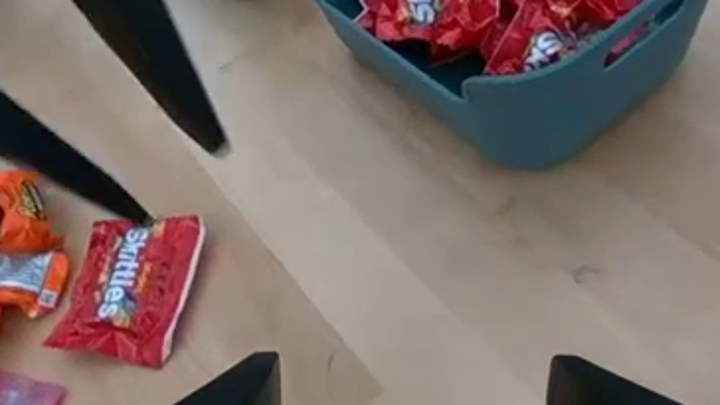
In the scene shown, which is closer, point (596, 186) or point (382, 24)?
point (596, 186)

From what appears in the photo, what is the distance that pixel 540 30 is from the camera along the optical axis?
30.8 cm

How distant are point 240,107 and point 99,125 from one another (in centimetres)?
10.6

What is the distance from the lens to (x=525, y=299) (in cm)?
27.8

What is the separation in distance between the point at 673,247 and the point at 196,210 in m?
0.245

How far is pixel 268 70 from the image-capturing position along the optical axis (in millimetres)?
415

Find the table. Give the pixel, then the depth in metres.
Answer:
[414,368], 0.274 metres

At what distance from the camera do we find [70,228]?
1.266 ft

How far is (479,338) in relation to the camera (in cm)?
27.3

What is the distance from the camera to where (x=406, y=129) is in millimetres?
353

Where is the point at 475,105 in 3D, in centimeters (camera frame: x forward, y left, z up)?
(27.0, -4.8, 4.0)

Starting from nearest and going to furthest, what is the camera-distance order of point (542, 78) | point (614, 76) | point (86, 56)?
point (542, 78), point (614, 76), point (86, 56)

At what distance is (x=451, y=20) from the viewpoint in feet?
1.081

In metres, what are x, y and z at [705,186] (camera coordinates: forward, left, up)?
(0.283, -0.152, 0.007)

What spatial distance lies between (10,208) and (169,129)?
10.4 centimetres

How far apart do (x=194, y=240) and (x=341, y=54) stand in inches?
5.82

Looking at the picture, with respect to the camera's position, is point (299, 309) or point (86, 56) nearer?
point (299, 309)

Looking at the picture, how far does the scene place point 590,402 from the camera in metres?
0.088
